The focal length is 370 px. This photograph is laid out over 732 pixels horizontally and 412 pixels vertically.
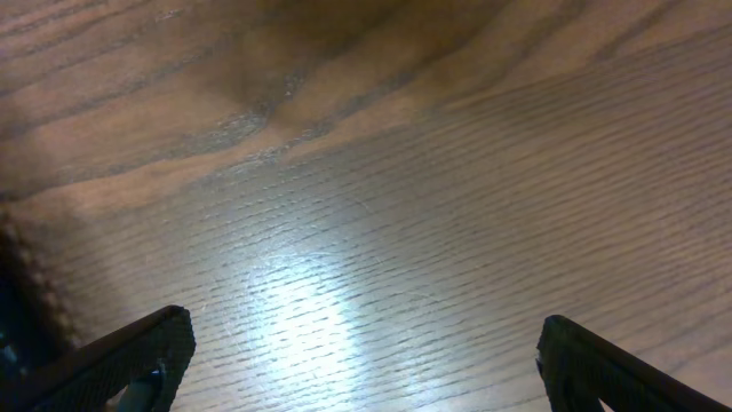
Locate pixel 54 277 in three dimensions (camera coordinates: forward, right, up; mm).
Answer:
(180, -151, -36)

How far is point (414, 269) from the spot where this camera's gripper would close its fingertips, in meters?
0.090

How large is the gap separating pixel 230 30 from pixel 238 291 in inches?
4.69

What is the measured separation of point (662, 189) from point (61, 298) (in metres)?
0.296

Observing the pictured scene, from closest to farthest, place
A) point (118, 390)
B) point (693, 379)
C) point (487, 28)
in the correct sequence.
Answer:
point (118, 390) → point (487, 28) → point (693, 379)

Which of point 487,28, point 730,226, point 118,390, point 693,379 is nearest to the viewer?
point 118,390

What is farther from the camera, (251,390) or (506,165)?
(251,390)

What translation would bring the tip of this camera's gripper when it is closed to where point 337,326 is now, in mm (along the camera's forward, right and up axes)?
(93, -12, -27)

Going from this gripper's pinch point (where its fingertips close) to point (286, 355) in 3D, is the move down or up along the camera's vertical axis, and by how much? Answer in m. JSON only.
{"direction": "down", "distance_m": 0.043}

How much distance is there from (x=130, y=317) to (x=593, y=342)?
199mm

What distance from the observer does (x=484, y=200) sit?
173 millimetres

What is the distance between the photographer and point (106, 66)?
0.514 ft

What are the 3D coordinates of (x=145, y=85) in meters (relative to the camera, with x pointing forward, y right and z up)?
(0.159, -0.094, 0.051)

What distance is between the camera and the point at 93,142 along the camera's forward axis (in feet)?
0.539

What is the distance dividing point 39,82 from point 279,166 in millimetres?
108

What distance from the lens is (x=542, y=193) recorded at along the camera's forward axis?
0.566 feet

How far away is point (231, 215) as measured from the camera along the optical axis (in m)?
0.173

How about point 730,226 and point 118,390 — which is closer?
point 118,390

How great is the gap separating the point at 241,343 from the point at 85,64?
0.480 feet

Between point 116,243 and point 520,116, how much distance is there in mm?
197

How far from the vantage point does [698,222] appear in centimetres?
17.7

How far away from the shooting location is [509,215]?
17.5 cm

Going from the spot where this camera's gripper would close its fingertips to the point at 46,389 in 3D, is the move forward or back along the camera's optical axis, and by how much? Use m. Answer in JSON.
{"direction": "back", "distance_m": 0.037}

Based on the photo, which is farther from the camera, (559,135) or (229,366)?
(229,366)

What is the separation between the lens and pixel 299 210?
0.173 meters

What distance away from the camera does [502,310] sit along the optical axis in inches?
7.36

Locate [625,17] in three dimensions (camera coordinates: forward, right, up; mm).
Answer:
(155, 111, 79)
